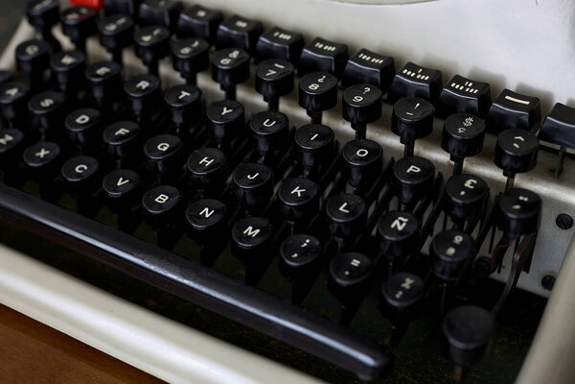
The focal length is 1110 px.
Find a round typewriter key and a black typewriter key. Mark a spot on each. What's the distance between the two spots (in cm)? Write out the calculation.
Round typewriter key: pixel (468, 334), depth ~ 32.9 cm
Black typewriter key: pixel (402, 301), depth ~ 34.3 cm
Offset across the image ~ 2.0 cm
Depth offset = 34.3 - 32.9 = 1.4 cm
Total distance = sqrt(offset across the image**2 + depth offset**2) = sqrt(2.0**2 + 1.4**2) = 2.4 cm
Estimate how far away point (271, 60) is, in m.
0.42
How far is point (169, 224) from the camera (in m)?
0.39
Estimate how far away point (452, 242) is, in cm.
35.3
